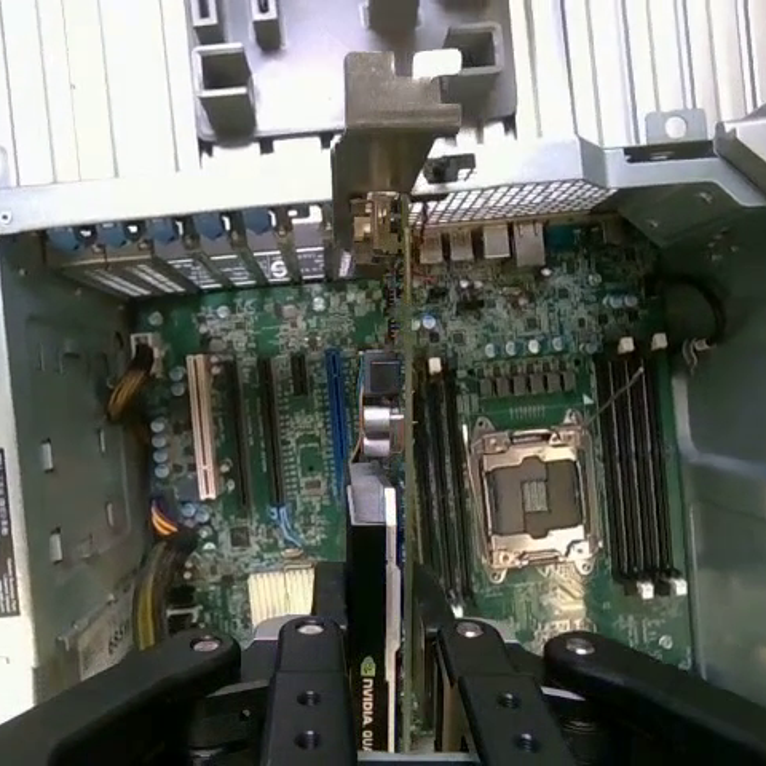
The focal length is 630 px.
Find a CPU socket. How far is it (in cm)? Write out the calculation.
Position in the image: (533, 479)
Endpoints: (528, 430), (540, 563)
Apparent span = sqrt((540 - 528)^2 + (563 - 430)^2) = 134 px
Actual span ≈ 8.2 cm
Depth = focal length * actual span / apparent span = 630 * 8.2 / 134 = 38.6 cm
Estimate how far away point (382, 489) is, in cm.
14.8
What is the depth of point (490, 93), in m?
0.398
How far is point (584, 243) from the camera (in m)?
0.383
